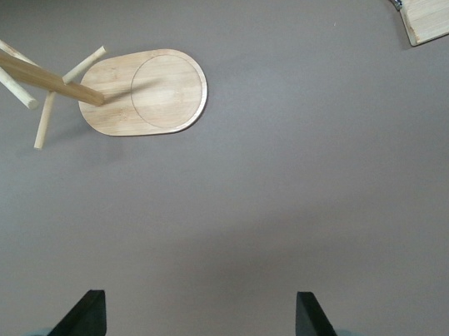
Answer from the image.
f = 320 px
To line the hand up with the rack near (78,90), how far left or right, and how far up or down? [m]
=> Translate 0.193 m to the left and 0.157 m up.
Quick one: depth of the rack near (78,90)? [m]
=> Roughly 0.454 m from the viewpoint.
